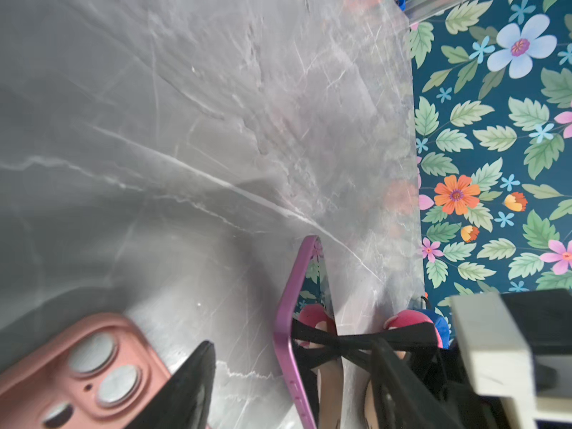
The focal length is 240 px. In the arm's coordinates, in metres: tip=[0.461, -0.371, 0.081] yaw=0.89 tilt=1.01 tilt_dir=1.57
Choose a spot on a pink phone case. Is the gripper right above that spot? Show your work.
Pink phone case: pixel (16, 401)
Spot straight below the gripper: (205, 323)
Error right in the picture ≈ -0.068 m
Error up in the picture ≈ -0.008 m
Picture right, in the arm's axes = (cos(yaw), sin(yaw)) = (cos(0.89), sin(0.89)) = (0.629, 0.777)
Picture up, in the arm's axes = (-sin(yaw), cos(yaw)) = (-0.777, 0.629)
Move = error right × picture right + error up × picture up = -0.068 × (0.629, 0.777) + (-0.008) × (-0.777, 0.629) = (-0.037, -0.058) m
Target = tip + move = (0.461, -0.371) + (-0.037, -0.058) = (0.424, -0.429) m
Distance to move = √((-0.037)² + (-0.058)²) = 0.069 m
Lined up (within 0.02 m)? 0.069 ≥ 0.02, so no
